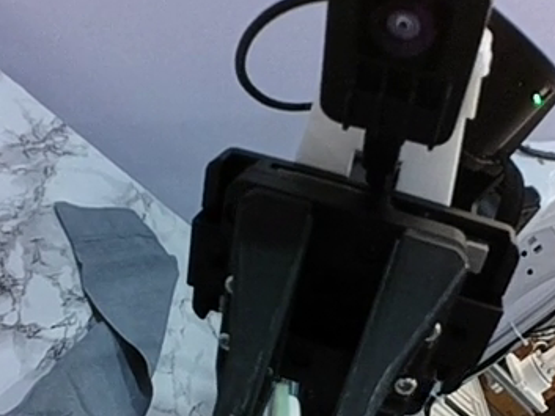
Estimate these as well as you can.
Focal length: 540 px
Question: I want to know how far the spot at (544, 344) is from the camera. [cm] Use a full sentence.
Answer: Seen from the camera, the spot at (544, 344) lies at a depth of 129.7 centimetres.

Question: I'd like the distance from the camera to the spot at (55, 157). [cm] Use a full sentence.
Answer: The spot at (55, 157) is at a depth of 55.8 centimetres.

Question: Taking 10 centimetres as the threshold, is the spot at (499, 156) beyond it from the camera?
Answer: Yes

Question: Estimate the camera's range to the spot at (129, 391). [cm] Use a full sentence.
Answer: The z-distance from the camera to the spot at (129, 391) is 38.3 centimetres.

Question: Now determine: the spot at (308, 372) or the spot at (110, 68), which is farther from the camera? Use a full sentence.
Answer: In this photo, of the spot at (308, 372) and the spot at (110, 68), the more distant one is the spot at (110, 68).

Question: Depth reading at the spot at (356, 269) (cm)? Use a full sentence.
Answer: In this image, the depth of the spot at (356, 269) is roughly 15.7 centimetres.

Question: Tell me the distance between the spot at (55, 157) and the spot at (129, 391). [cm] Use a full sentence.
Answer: As the crow flies, the spot at (55, 157) to the spot at (129, 391) is 29.4 centimetres.

